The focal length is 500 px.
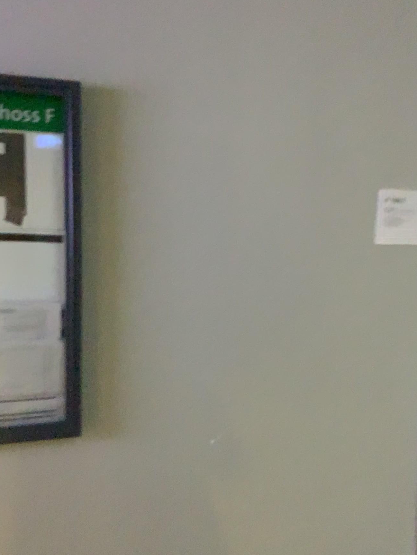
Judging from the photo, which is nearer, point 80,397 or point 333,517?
point 80,397

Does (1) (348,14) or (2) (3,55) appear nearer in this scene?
(2) (3,55)

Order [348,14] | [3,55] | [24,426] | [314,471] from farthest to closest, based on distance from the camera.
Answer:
[314,471] → [348,14] → [24,426] → [3,55]

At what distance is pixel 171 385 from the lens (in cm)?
179

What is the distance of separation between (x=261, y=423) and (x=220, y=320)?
0.43 metres

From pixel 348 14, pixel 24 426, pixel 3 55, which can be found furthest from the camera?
pixel 348 14

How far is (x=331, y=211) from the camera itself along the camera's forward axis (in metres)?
1.89

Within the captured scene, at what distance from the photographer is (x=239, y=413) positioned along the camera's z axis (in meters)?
1.88

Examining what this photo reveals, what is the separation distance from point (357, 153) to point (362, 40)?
41 cm

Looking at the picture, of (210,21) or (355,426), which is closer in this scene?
(210,21)

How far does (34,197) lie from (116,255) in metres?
0.32

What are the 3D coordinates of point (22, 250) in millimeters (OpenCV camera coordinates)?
(-591, -87, 1603)

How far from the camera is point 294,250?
1.87m

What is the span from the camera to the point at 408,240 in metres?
1.99

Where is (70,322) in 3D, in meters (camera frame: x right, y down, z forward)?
(-0.45, 0.15, 1.65)

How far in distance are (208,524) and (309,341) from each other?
77 cm

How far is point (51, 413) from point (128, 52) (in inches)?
47.6

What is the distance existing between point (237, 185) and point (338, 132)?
45cm

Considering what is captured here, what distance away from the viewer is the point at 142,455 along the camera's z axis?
5.88 feet

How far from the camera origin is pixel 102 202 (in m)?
1.66

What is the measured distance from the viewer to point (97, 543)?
1.78 meters

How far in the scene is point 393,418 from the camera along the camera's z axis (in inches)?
81.6

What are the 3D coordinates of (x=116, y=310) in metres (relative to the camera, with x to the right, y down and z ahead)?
(-0.31, 0.11, 1.71)
